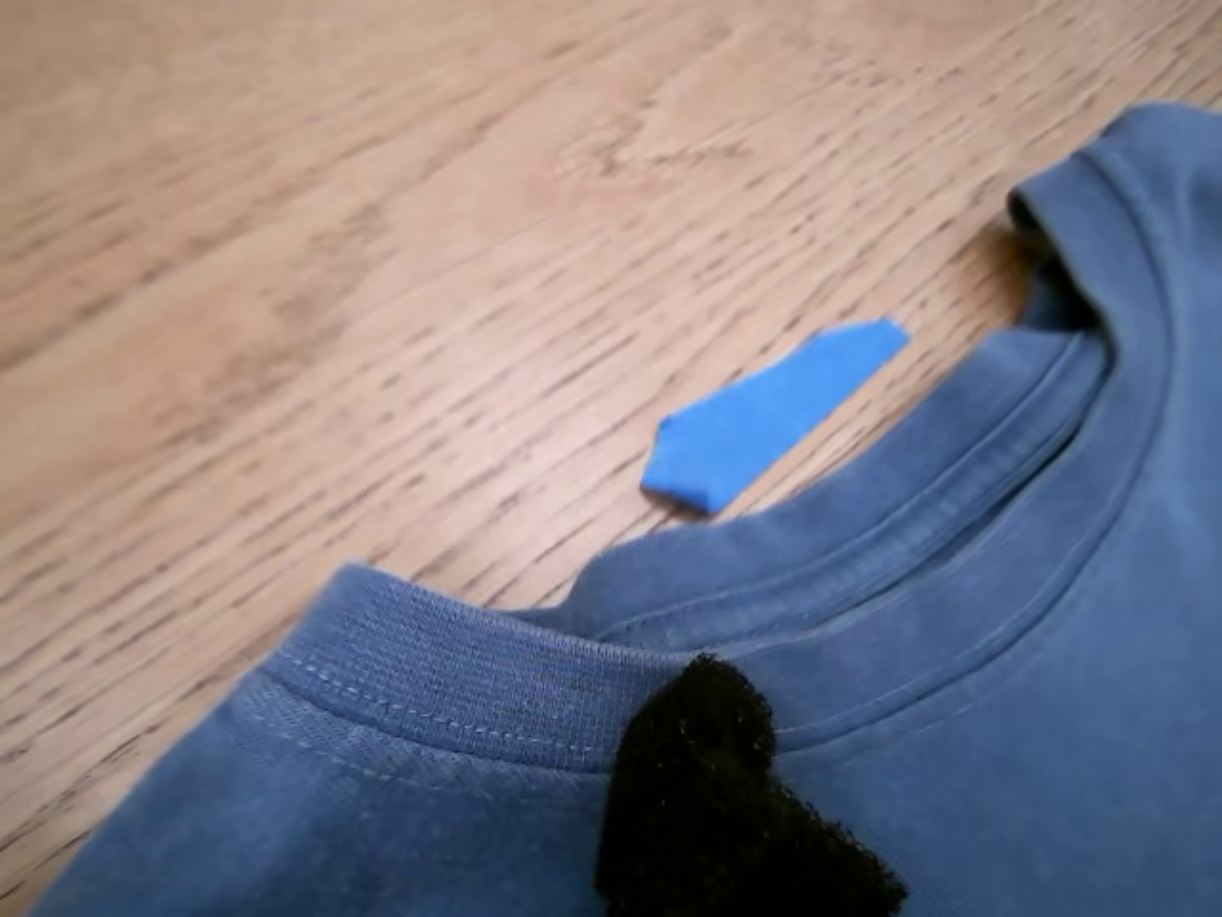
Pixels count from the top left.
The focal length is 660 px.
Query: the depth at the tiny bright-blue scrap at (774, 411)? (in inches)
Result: About 5.2in
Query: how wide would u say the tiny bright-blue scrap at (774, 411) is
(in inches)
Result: About 0.7in
